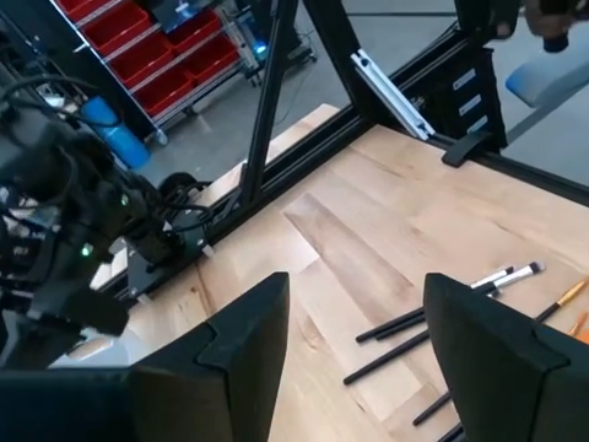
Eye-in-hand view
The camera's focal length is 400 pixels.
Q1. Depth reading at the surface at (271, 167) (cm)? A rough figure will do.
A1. 60cm

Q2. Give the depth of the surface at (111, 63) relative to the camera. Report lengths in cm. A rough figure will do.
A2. 380cm

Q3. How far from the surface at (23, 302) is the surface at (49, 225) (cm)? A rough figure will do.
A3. 7cm

